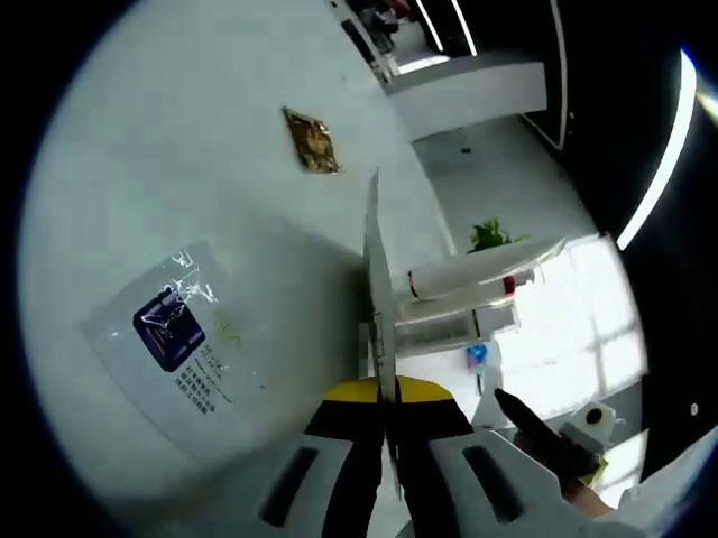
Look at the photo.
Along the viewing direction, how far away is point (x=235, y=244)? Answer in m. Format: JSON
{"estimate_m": 0.092}
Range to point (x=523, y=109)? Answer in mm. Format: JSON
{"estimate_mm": 1948}
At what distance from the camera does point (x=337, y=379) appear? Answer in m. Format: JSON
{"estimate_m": 0.134}
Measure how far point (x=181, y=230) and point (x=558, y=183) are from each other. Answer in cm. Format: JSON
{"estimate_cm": 328.7}
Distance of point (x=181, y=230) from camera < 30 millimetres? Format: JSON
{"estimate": false}
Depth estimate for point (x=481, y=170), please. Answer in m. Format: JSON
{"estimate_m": 2.620}
